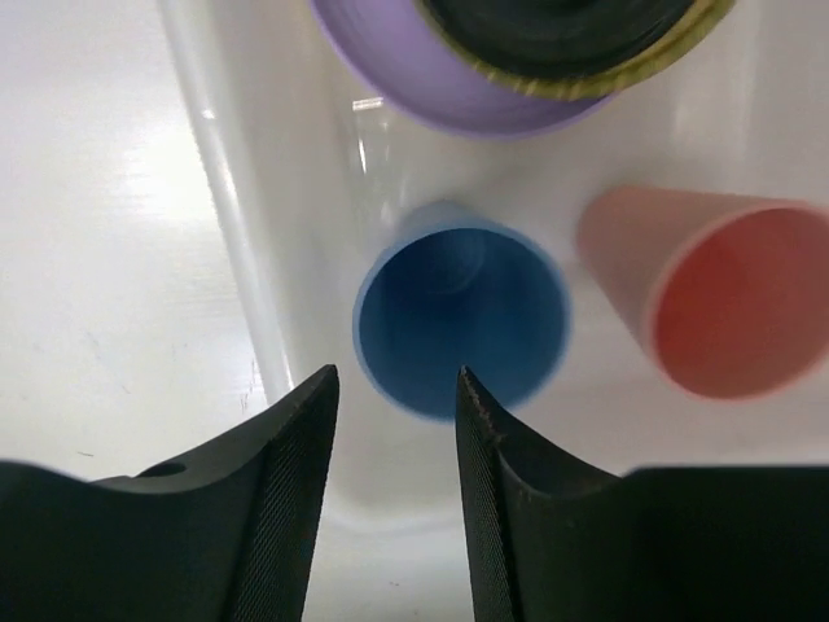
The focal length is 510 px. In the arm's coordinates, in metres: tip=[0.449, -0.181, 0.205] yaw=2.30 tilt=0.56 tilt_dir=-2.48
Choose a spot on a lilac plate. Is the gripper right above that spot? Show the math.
Lilac plate: at (384, 38)
Spot straight below the gripper: (394, 252)
Error right in the image ≈ -0.004 m
Error up in the image ≈ 0.115 m
Image right, in the arm's axes = (cos(yaw), sin(yaw)) = (cos(2.30), sin(2.30)) = (-0.666, 0.746)
Image up, in the arm's axes = (-sin(yaw), cos(yaw)) = (-0.746, -0.666)
Move = error right * image right + error up * image up = -0.004 * (-0.666, 0.746) + 0.115 * (-0.746, -0.666) = (-0.083, -0.080) m
Target = tip + move = (0.449, -0.181) + (-0.083, -0.080) = (0.366, -0.261) m
Distance to move = sqrt((-0.083)^2 + (-0.080)^2) = 0.115 m
Lined up (within 0.02 m)? 0.115 >= 0.02, so no
